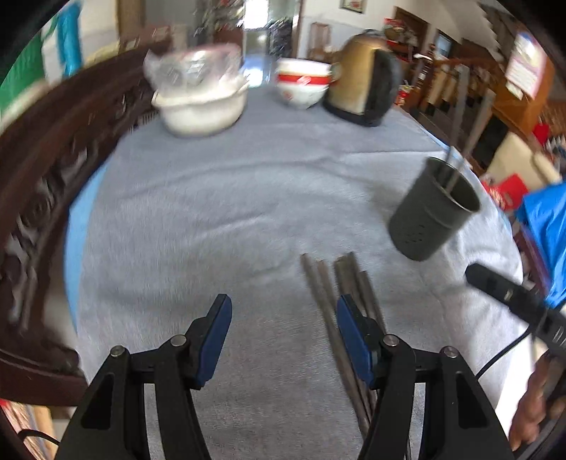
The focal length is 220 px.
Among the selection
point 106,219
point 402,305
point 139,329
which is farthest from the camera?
point 106,219

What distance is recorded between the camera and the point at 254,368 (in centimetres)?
15.7

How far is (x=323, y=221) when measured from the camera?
0.246m

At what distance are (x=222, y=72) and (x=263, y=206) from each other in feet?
0.768

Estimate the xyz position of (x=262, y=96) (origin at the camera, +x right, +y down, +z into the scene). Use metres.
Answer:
(-0.049, -0.363, 0.449)

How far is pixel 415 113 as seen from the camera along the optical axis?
2.172 m

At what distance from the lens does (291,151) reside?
0.317 m

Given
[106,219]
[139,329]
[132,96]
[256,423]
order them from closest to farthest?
[256,423]
[139,329]
[106,219]
[132,96]

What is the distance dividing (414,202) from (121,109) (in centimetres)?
59.2

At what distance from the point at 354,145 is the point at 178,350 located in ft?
1.297

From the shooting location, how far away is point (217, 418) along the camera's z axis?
12.7 cm

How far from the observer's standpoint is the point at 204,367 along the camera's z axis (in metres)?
0.068

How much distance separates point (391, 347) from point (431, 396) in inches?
1.12

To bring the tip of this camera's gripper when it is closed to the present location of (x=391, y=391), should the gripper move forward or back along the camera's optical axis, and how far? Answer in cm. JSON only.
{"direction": "back", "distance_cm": 8.1}

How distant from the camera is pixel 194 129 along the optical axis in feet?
1.022

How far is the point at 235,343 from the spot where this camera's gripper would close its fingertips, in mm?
73

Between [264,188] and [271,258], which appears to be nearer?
[271,258]

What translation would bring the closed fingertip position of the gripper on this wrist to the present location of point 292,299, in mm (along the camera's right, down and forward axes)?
(9, 17, 63)

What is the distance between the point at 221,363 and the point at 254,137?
0.330 metres

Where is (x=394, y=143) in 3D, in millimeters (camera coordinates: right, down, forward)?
(240, -214, 386)

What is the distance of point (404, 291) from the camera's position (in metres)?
0.206

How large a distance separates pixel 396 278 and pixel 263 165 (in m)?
0.224

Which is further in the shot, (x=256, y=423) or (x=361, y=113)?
(x=361, y=113)

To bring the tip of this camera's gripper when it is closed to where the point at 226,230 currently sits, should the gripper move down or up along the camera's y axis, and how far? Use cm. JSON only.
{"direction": "up", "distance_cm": 4.9}

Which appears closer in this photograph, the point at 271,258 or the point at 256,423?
the point at 256,423

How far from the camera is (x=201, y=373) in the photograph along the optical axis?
2.52 inches

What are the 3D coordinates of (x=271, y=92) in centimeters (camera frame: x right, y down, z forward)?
(-3.0, -39.8, 47.4)
